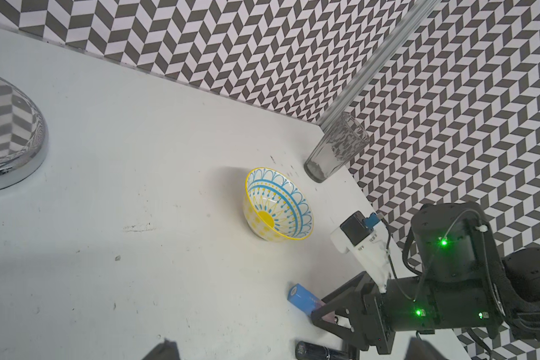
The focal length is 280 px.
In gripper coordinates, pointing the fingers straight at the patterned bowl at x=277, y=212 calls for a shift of 6 millimeters to the left and 152 millimeters down.
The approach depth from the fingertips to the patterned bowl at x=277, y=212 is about 331 millimeters.
